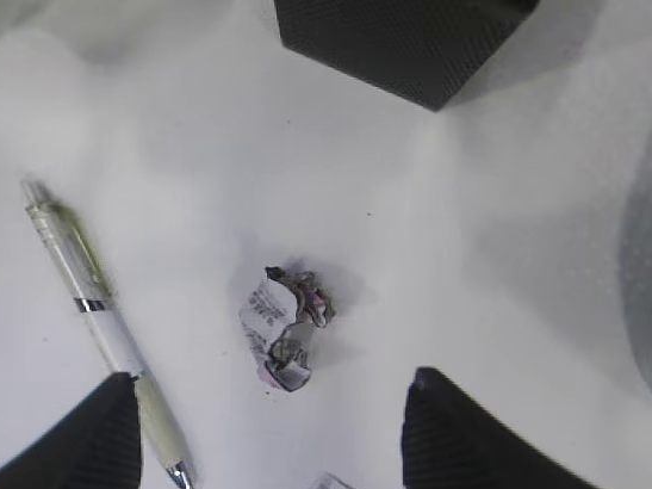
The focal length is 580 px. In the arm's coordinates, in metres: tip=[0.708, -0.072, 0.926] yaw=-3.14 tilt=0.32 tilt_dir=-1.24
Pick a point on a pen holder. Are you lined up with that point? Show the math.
Pen holder: at (402, 42)
Where the gripper would land: (290, 297)
Error right in the picture ≈ 0.035 m
Error up in the picture ≈ 0.085 m
Picture right, in the arm's axes = (cos(yaw), sin(yaw)) = (cos(-3.14), sin(-3.14)) = (-1.000, -0.002)
Picture up, in the arm's axes = (-sin(yaw), cos(yaw)) = (0.002, -1.000)
Move = error right × picture right + error up × picture up = 0.035 × (-1.000, -0.002) + 0.085 × (0.002, -1.000) = (-0.035, -0.085) m
Goal = tip + move = (0.708, -0.072) + (-0.035, -0.085) = (0.673, -0.157) m
Distance to move = √((-0.035)² + (-0.085)²) = 0.092 m
Lined up (within 0.02 m)? 0.092 ≥ 0.02, so no
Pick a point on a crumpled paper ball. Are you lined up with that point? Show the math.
Crumpled paper ball: at (287, 325)
Where the gripper would land: (290, 297)
Error right in the picture ≈ -0.001 m
Error up in the picture ≈ -0.011 m
Picture right, in the arm's axes = (cos(yaw), sin(yaw)) = (cos(-3.14), sin(-3.14)) = (-1.000, -0.002)
Picture up, in the arm's axes = (-sin(yaw), cos(yaw)) = (0.002, -1.000)
Move = error right × picture right + error up × picture up = -0.001 × (-1.000, -0.002) + (-0.011) × (0.002, -1.000) = (0.001, 0.011) m
Goal = tip + move = (0.708, -0.072) + (0.001, 0.011) = (0.709, -0.061) m
Distance to move = √(0.001² + 0.011²) = 0.011 m
Lined up (within 0.02 m)? 0.011 < 0.02, so yes
